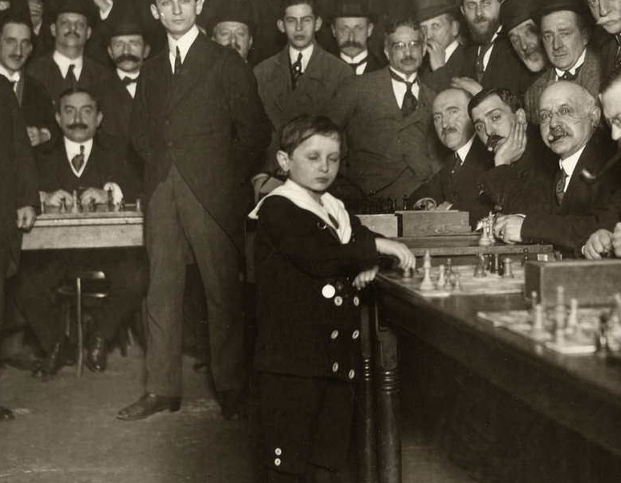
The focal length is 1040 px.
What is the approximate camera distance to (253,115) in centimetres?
597

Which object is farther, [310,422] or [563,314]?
[310,422]

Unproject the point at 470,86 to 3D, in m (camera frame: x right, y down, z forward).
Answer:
(0.96, -0.93, 6.17)

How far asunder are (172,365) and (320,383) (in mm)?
2359

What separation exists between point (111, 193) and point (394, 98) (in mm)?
2011

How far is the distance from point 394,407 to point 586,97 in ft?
5.65

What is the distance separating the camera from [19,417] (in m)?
5.83

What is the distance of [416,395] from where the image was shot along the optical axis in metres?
6.00

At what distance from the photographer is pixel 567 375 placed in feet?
7.03

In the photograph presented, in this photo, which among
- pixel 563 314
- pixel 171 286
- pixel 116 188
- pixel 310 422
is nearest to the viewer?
pixel 563 314

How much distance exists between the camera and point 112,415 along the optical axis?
5.83m

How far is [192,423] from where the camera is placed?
5.67m

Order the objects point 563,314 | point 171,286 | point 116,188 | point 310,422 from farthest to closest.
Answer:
1. point 116,188
2. point 171,286
3. point 310,422
4. point 563,314

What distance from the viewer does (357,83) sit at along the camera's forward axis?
674 cm

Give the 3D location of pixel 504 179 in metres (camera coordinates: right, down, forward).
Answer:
(0.97, -0.31, 5.16)

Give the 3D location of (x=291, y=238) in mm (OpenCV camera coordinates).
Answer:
(-64, -10, 3543)

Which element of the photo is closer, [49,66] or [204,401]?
[204,401]

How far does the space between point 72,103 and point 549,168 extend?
12.0 feet

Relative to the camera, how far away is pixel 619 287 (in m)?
2.84

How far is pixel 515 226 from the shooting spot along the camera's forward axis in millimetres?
4319

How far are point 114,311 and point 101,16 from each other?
274cm

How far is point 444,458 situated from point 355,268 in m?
1.68
